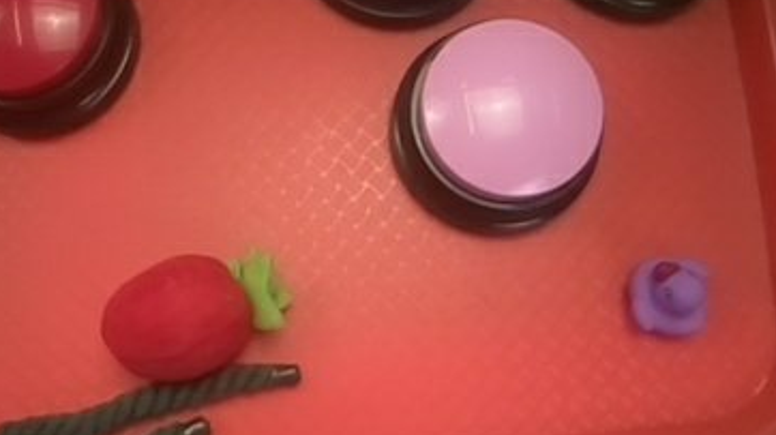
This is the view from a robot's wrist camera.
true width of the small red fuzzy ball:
54 mm
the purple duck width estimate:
29 mm
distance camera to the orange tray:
294 mm
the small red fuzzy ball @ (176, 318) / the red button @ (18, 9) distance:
136 mm
